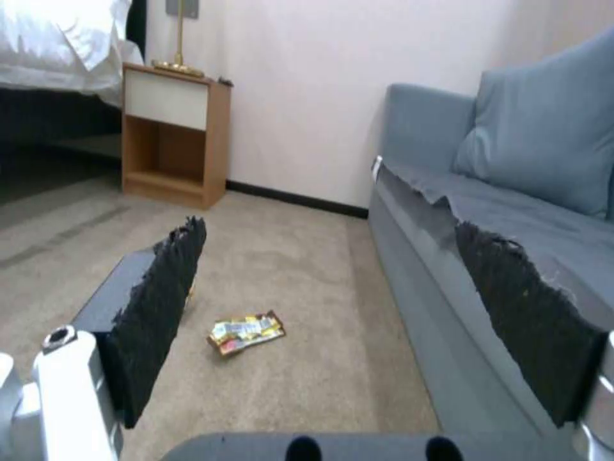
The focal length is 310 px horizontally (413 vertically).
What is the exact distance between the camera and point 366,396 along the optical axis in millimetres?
649

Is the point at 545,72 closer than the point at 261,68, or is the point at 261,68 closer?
the point at 545,72

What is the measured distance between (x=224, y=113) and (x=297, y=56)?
45.7 cm

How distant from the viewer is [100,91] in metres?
1.280

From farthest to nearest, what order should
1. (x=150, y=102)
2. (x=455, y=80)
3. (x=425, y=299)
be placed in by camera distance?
1. (x=455, y=80)
2. (x=150, y=102)
3. (x=425, y=299)

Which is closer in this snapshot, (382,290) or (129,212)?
(382,290)

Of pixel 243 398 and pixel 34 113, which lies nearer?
pixel 243 398

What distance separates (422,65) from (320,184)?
71.5cm

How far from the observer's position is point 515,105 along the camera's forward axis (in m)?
1.262

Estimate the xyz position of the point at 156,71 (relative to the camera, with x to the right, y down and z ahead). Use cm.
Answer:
(-64.6, -51.0, 132.0)

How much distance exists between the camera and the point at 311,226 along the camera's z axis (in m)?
1.522

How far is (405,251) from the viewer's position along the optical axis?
2.991 ft

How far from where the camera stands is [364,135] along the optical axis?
5.631 ft

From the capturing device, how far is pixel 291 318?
841mm

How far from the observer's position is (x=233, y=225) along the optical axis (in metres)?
1.339

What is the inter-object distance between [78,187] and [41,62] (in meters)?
0.508

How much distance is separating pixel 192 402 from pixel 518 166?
1.254m

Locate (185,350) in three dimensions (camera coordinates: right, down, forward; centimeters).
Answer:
(-26.2, 19.3, 66.6)

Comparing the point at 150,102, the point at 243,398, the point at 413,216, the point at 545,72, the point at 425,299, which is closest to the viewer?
the point at 243,398

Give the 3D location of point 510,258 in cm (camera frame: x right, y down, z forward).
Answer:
(6.3, 0.7, 9.6)

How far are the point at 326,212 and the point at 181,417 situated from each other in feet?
4.299

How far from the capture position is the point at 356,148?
172.9 centimetres

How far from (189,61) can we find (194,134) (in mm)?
324
